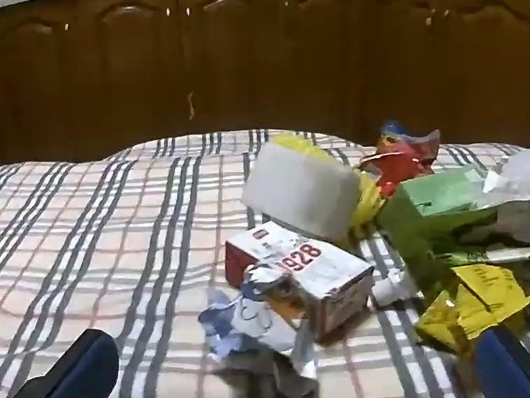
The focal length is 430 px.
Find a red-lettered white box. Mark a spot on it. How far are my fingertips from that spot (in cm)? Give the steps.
Where the fingertips would meet: pixel (293, 321), depth ≈ 13.1 cm
Red-lettered white box: pixel (331, 282), depth ≈ 24.0 cm
Ahead = object depth - fingertip depth = 24.0 - 13.1 = 10.9 cm
Right of the fingertips ≈ 2.1 cm
Down from the fingertips ≈ 0.7 cm
Total distance = √(ahead² + right² + down²) = √(10.9² + 2.1² + 0.7²) = 11.1 cm
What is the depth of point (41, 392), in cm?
7.4
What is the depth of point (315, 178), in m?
0.286
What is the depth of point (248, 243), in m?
0.275
